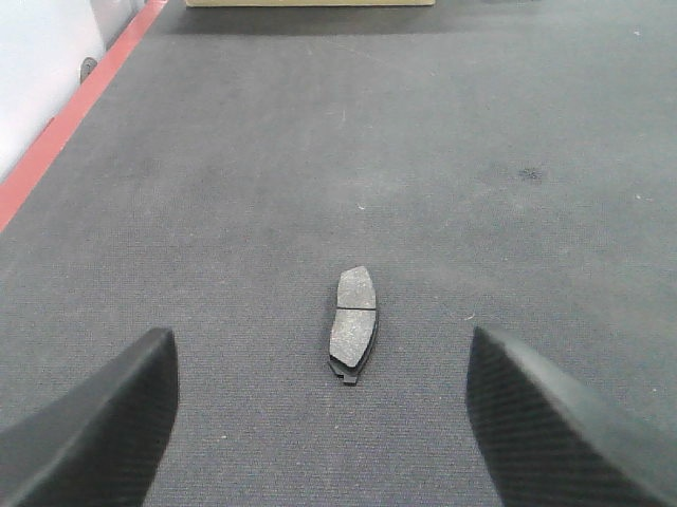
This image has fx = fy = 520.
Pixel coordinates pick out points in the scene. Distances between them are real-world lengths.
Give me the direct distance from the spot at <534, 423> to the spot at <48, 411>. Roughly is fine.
79 millimetres

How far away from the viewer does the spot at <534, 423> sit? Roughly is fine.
89 millimetres

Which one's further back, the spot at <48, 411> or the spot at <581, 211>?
The spot at <581, 211>

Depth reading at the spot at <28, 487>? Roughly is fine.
62 millimetres

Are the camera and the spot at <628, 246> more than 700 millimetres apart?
No

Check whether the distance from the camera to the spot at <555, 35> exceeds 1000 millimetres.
No

